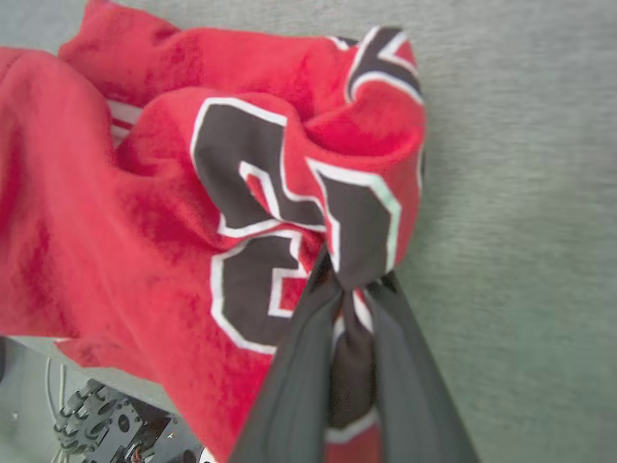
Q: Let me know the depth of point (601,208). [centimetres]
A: The camera is 8.9 cm from point (601,208).
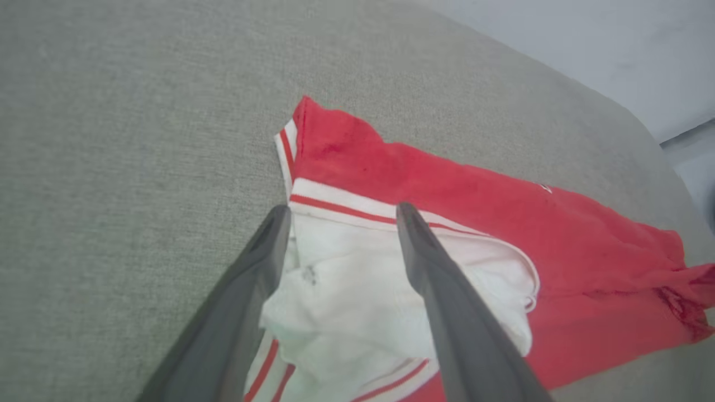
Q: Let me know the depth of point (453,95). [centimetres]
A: The camera is 26.4 cm from point (453,95).
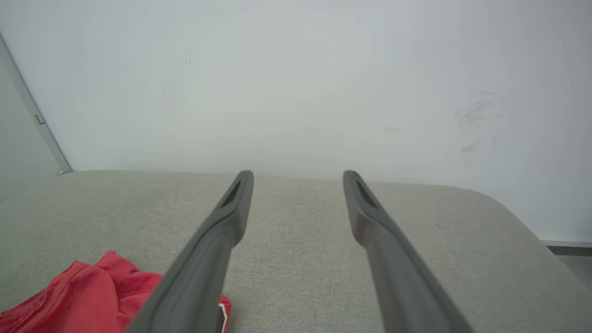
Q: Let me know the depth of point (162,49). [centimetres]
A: The camera is 60.2 cm from point (162,49).
